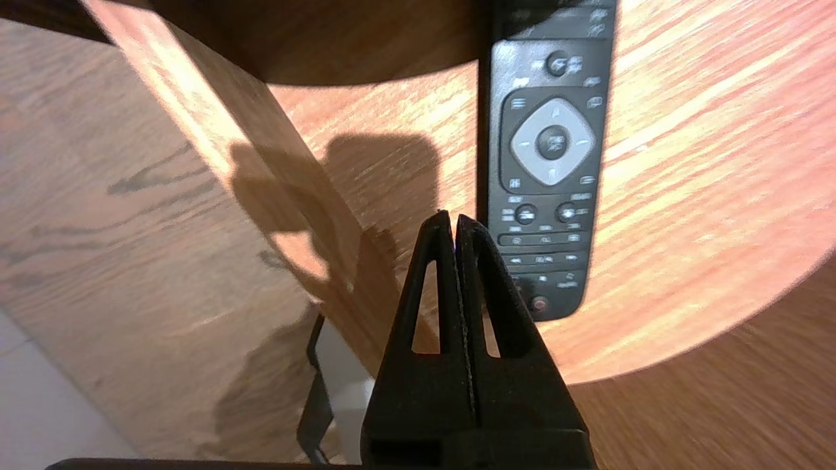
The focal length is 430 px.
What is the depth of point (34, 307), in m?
0.717
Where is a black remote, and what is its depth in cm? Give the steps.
Position in the image: (544, 74)
Edges: (479, 150), (600, 162)
Apparent size = √((600 − 479)² + (162 − 150)²) = 122 px
Physical size ≈ 4.7 cm
Depth = focal length × physical size ÷ apparent size = 430 × 4.7 ÷ 122 = 16.6 cm
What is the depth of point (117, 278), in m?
0.711
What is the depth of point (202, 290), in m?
0.722
